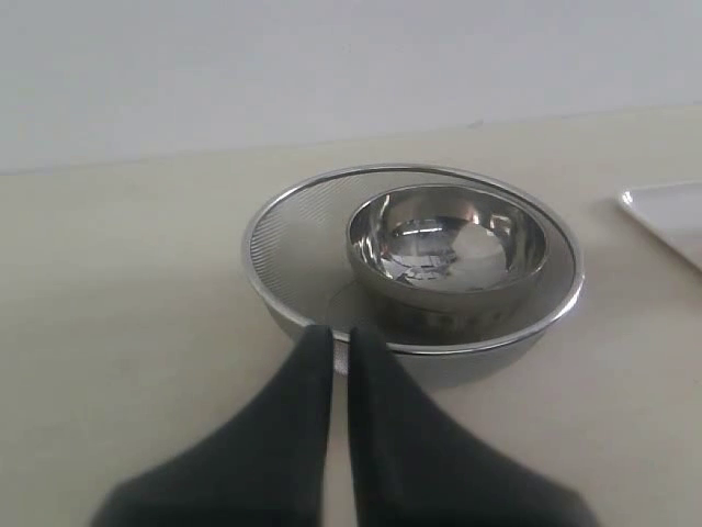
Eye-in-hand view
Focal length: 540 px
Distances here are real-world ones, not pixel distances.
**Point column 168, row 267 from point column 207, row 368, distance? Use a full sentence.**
Point column 168, row 267 and point column 207, row 368 sit about 12.5 centimeters from each other.

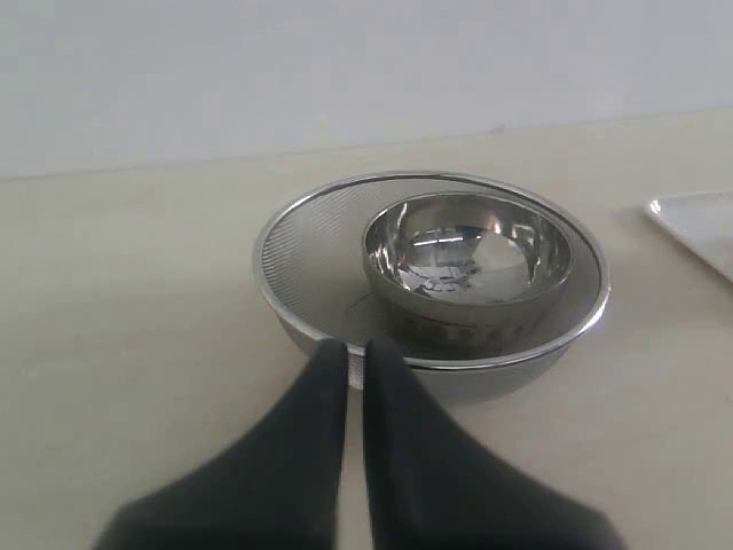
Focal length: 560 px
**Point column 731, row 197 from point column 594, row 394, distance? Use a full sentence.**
Point column 731, row 197 and point column 594, row 394 sit about 34.2 centimeters from each other.

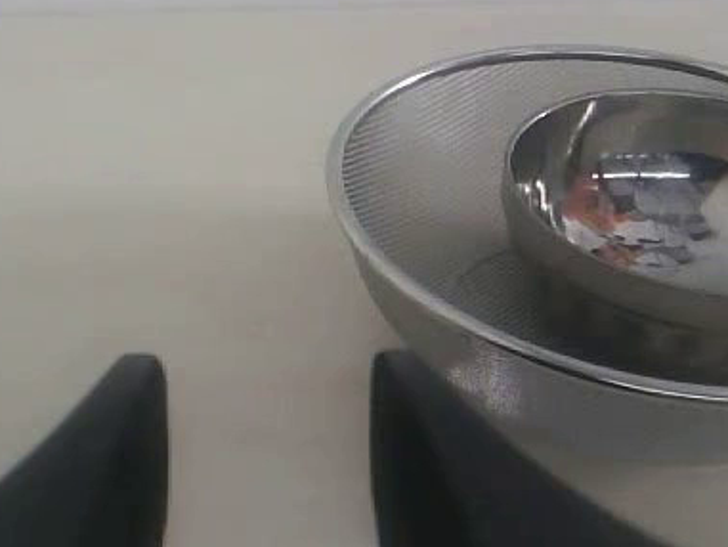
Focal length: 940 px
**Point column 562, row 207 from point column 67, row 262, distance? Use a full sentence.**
Point column 562, row 207 and point column 67, row 262 sit about 21.2 centimeters from each other.

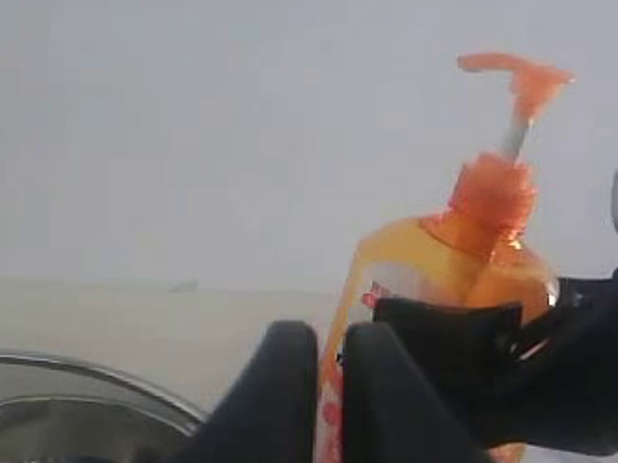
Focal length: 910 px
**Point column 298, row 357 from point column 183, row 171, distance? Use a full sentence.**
Point column 298, row 357 and point column 183, row 171 sit about 58.8 centimeters from each other.

